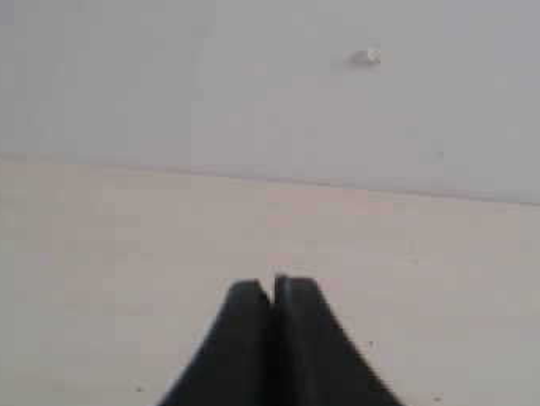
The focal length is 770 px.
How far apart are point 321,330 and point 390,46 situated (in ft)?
1.891

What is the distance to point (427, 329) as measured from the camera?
0.536 m

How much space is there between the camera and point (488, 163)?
716mm

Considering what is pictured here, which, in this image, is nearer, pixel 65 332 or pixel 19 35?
pixel 65 332

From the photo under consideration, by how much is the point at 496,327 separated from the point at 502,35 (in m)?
0.251

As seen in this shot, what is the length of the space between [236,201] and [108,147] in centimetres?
12.3

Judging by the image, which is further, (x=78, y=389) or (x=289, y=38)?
(x=289, y=38)

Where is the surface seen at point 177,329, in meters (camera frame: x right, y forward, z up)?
(-0.058, 0.500, -0.079)

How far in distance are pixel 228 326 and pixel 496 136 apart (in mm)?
641

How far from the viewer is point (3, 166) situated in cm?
66.3

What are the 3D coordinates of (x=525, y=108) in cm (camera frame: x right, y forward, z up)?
(22.6, 68.9, 8.4)

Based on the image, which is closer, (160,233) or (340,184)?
(160,233)

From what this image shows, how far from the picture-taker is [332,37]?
639 mm

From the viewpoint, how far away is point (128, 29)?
2.038 feet

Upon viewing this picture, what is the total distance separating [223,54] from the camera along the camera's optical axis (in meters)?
0.640

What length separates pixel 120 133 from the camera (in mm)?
670

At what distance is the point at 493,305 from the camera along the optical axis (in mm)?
576

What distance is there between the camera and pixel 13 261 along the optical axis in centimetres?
54.1

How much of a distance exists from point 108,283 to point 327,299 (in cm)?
15.2

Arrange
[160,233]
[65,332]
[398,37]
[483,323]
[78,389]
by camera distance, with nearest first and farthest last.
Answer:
[78,389] < [65,332] < [483,323] < [160,233] < [398,37]

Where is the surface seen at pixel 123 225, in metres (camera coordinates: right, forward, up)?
(-0.113, 0.603, -0.017)

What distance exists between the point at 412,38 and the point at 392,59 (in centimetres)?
2.4

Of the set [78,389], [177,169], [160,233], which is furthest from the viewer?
[177,169]
